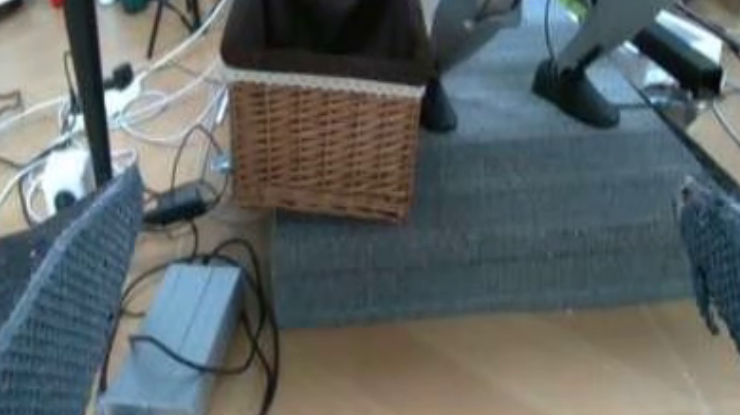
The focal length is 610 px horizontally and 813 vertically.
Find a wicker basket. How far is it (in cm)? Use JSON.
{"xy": [323, 146], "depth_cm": 95.9}
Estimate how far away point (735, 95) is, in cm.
154.2
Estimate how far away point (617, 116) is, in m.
1.211
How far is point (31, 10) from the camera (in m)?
2.332
